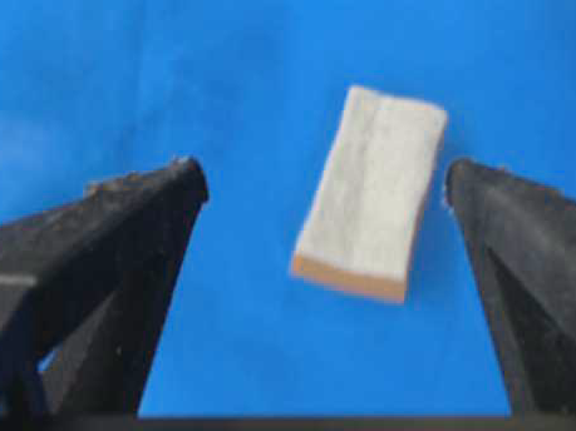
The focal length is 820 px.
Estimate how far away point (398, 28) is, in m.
0.510
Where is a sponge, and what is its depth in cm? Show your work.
Position in the image: (372, 191)
Endpoints: (344, 291), (391, 96)
Size in the image = sqrt((391 - 344)**2 + (291 - 96)**2) = 201 px
Physical size ~ 11.1 cm
Distance = focal length * physical size / size in the image = 820 * 11.1 / 201 = 45.3 cm
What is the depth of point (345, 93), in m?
0.482
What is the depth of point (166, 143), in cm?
46.1
